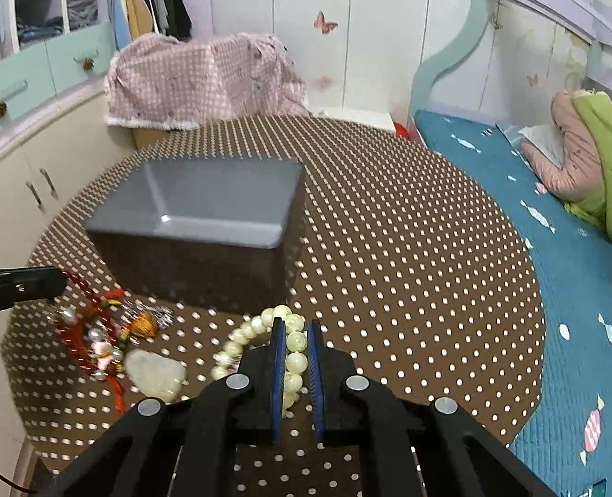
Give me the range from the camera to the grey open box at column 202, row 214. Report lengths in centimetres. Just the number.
25.2
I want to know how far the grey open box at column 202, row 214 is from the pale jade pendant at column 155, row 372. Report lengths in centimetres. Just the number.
15.3
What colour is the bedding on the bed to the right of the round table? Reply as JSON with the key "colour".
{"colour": "blue"}
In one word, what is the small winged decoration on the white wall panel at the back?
Butterfly
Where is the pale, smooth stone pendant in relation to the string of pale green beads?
The pale stone pendant is next to the string of pale green beads, to its left.
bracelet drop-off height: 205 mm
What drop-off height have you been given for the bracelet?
The drop-off height given for the bracelet is 205 mm.
